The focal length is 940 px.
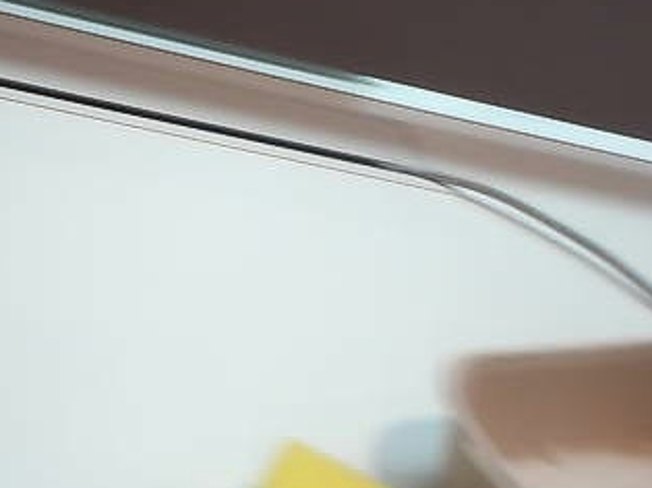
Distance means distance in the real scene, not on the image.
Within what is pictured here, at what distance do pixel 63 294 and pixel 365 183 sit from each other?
0.269 metres

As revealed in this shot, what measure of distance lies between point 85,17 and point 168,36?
6.3cm

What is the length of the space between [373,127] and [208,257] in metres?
0.280

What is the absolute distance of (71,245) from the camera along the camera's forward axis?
1.453ft

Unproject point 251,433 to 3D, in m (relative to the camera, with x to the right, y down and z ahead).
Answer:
(-0.030, 0.075, 0.376)

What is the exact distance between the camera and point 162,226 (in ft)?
1.603

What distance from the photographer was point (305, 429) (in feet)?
1.280

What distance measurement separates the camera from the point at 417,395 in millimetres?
438

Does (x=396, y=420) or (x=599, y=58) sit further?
(x=599, y=58)

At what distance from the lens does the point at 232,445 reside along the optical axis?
1.200 feet

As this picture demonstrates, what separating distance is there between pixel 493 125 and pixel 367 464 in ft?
1.611

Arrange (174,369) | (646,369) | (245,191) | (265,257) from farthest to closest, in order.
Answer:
(245,191), (265,257), (646,369), (174,369)

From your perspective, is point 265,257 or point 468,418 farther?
point 265,257

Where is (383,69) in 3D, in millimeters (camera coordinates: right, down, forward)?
(46, -138, 744)

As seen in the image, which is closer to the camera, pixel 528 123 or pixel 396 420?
pixel 396 420

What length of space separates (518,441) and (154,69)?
1.289 feet

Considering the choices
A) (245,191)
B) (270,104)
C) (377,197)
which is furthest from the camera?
(270,104)

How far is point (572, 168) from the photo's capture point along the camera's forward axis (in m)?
0.791

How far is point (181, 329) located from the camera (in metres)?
0.417

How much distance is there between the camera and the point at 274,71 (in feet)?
2.432

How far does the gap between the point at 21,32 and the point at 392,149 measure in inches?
11.13

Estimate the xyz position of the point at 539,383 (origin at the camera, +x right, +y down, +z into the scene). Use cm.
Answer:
(8.8, 5.8, 41.0)

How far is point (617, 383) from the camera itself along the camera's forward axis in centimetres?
44.3
